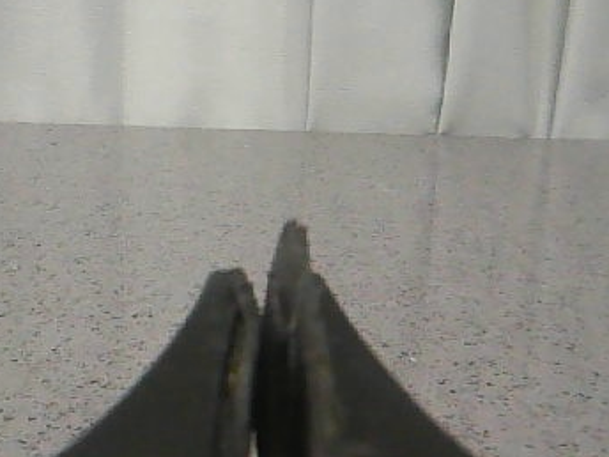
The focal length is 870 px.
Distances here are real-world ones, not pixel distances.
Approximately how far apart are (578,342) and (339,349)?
0.332 metres

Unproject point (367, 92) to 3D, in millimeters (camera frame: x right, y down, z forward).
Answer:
(55, -119, 757)

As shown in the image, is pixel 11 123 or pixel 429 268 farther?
pixel 11 123

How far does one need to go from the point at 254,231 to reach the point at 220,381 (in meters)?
0.433

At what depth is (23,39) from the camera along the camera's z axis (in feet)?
2.376

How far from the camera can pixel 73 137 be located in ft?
2.339

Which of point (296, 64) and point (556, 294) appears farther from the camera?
point (296, 64)

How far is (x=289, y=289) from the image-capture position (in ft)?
0.383

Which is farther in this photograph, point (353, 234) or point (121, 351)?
point (353, 234)

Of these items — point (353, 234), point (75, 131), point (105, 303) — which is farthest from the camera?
point (75, 131)

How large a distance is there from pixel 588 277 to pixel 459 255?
69mm

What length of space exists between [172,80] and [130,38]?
5.1 cm

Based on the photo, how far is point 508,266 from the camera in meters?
0.490

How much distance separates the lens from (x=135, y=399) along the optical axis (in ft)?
0.281

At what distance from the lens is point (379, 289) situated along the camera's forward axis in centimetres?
45.0

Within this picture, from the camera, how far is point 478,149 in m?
0.737

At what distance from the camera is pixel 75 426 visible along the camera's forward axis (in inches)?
12.64

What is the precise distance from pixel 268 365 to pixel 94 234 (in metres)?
0.405

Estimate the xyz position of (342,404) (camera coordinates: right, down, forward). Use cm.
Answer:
(0.4, 1.7, 8.6)

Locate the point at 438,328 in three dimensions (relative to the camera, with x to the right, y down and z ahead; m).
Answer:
(0.062, 0.046, 0.412)

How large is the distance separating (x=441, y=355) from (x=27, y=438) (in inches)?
6.88

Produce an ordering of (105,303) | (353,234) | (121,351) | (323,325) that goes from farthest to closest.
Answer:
(353,234) → (105,303) → (121,351) → (323,325)

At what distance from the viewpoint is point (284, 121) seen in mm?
763
